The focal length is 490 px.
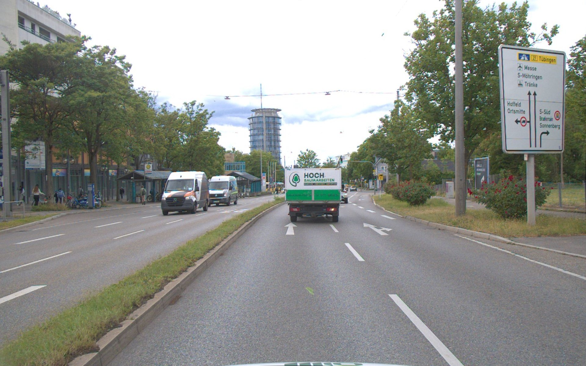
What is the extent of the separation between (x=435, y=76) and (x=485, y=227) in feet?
27.4

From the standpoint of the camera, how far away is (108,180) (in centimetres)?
6160

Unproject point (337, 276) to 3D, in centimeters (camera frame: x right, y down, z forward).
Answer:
(66, 154, 823)

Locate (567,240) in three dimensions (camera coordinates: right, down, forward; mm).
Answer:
(6694, 1427, 12214)

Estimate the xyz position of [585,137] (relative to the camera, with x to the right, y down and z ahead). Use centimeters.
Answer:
(1088, -154, 1863)

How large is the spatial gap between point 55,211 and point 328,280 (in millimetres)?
31523

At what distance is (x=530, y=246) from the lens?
11.7 meters

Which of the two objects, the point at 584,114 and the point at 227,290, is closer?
the point at 227,290

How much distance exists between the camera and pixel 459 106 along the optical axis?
63.0ft

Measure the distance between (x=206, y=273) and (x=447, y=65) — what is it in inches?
617

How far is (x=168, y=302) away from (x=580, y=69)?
18.8 metres

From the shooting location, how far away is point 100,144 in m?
41.9

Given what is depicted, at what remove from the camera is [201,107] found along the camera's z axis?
74.5 meters

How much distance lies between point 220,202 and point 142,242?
29.1 meters

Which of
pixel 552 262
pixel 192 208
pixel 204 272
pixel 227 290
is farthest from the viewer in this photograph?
pixel 192 208

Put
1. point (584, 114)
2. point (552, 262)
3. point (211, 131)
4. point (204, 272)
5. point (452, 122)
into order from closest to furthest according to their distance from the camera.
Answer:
point (204, 272) < point (552, 262) < point (584, 114) < point (452, 122) < point (211, 131)

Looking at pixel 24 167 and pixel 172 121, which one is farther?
pixel 172 121

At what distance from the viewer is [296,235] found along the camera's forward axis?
590 inches

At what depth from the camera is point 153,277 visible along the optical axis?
703 cm

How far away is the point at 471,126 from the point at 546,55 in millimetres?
6538

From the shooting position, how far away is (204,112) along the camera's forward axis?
75.9 metres

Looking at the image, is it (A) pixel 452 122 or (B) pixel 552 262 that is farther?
(A) pixel 452 122

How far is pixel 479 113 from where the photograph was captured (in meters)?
20.3
